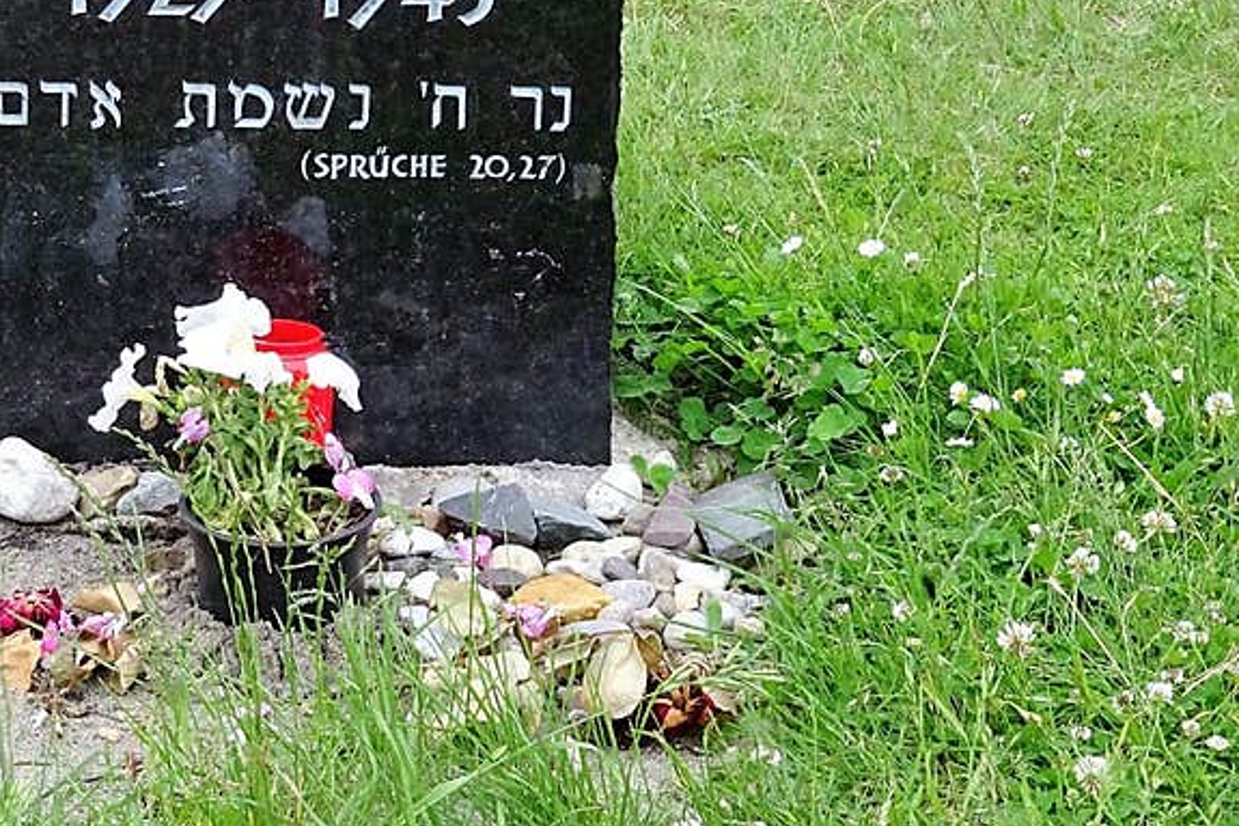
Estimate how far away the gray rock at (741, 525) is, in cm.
467.2
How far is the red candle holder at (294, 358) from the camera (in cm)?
469.9
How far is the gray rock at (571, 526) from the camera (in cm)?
473.8
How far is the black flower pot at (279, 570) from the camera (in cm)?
442.2
